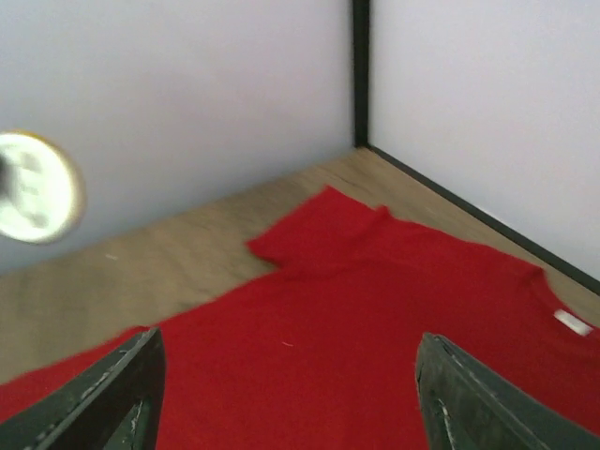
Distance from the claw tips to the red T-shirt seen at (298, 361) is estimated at 31cm.
